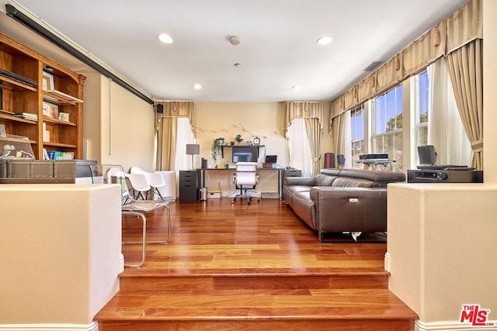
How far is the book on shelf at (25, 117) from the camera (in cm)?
239.8
